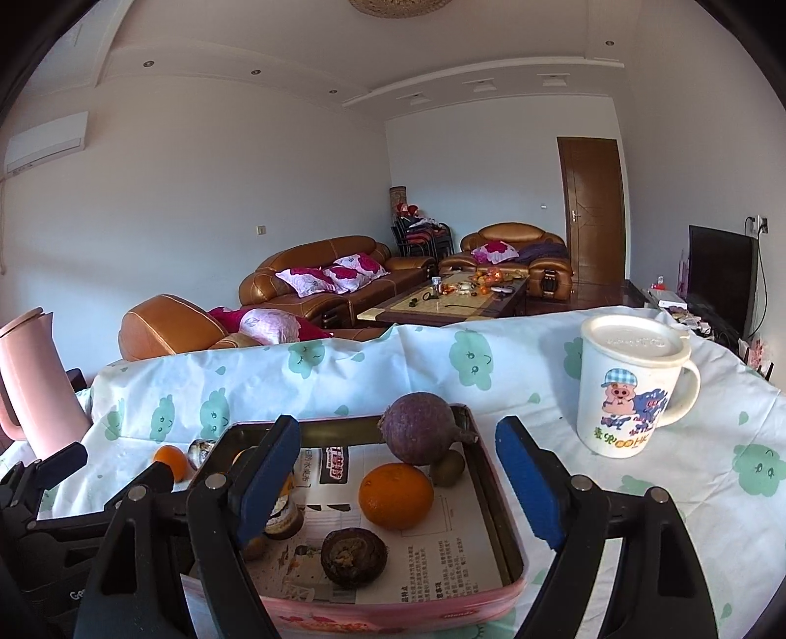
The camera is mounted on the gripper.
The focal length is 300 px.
Input: If a gripper meant to grasp the rightmost of the purple fruit @ (418,426) or the small orange @ (170,455) in the image slipped onto the other one, which did it end up grasping?
Output: the small orange
Input: To check whether a tray fits between them, you run a ruler from the purple fruit @ (418,426) toward the small orange @ (170,455). Which way in the picture does it point, left or right?
Output: left
